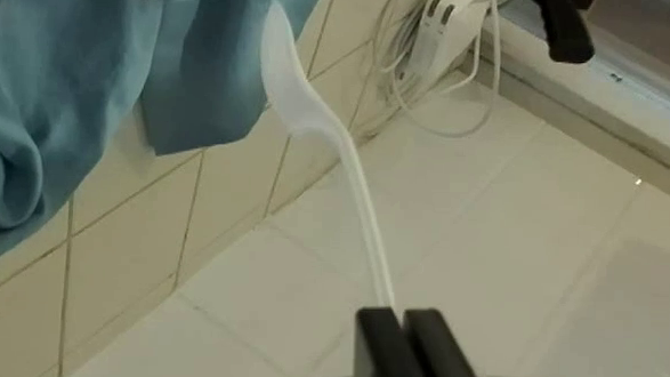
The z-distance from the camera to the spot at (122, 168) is 44 cm.
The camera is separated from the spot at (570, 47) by 87 cm.
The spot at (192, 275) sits 62 cm from the camera.
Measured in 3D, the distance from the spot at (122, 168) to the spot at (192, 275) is 19 cm.
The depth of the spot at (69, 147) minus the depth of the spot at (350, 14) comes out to -25 cm.
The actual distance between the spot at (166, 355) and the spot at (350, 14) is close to 27 cm.
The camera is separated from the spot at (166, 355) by 57 cm.
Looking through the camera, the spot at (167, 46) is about 38 cm away.
